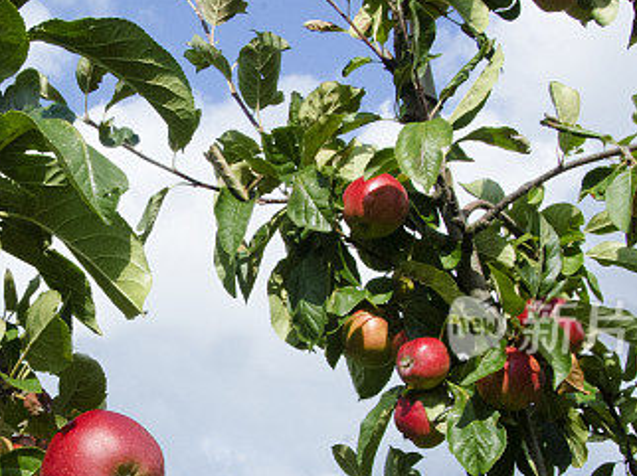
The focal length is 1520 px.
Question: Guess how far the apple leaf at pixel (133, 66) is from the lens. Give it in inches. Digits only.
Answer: 32.0

